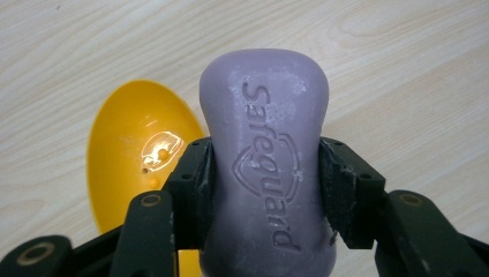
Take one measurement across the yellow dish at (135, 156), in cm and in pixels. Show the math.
Real span ≈ 7.8 cm
Opposite edges: (90, 197), (174, 93)
Span in pixels = √((174 − 90)² + (197 − 93)²) = 134 px
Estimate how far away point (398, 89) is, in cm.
21.3
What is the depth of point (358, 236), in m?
0.07
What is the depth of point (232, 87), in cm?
7.9
